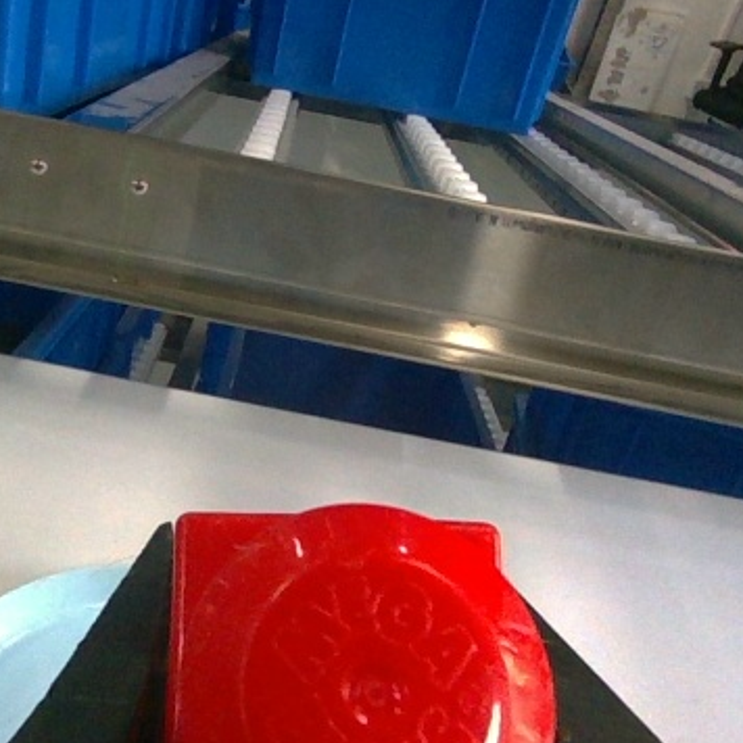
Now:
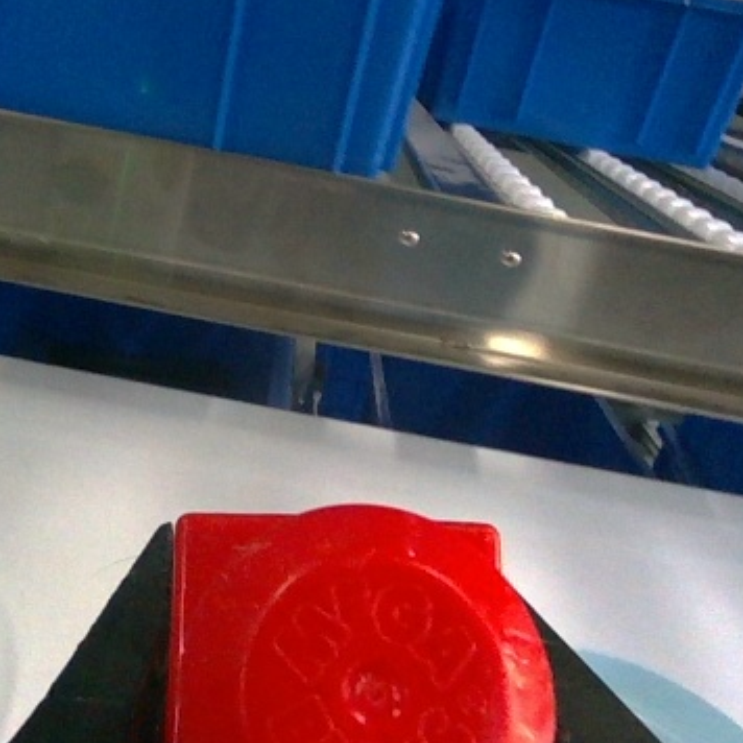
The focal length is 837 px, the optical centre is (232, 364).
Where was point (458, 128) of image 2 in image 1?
[275, 93]
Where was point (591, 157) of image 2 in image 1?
[406, 121]
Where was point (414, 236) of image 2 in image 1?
[43, 166]
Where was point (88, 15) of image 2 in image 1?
out of view
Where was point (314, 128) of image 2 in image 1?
out of view
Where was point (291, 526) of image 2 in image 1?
on the gripper
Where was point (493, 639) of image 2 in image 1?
on the gripper
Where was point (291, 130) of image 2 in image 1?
out of view
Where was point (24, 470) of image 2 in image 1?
out of view
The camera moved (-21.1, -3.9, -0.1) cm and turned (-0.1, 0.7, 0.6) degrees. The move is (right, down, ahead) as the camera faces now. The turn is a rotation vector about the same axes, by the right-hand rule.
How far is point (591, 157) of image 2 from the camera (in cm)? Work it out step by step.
Match in image 1: (406, 121)
Lens distortion: small
With the camera's turn undone = (406, 121) rotated by (0.1, -0.7, -0.6) degrees = (393, 118)
Disparity in x = 393 - 591 = -198 px
Pixels from centre = 393 - 232 = 161 px
Depth = (focal length * move right - pixels from centre * move ahead) / disparity = (837 * (-21.1) - 161 * (-0.1)) / (-198) = (-17660.7 - (-16.1)) / (-198) = -17644.6 / (-198) = 89.1 cm
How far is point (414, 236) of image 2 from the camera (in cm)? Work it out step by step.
Match in image 1: (43, 166)
Lens distortion: small
With the camera's turn undone = (43, 166) rotated by (0.1, -0.7, -0.6) degrees = (30, 166)
Disparity in x = 30 - 414 = -384 px
Pixels from centre = 30 - 232 = -202 px
Depth = (focal length * move right - pixels from centre * move ahead) / disparity = (837 * (-21.1) - (-202) * (-0.1)) / (-384) = (-17660.7 - 20.2) / (-384) = -17680.9 / (-384) = 46.0 cm
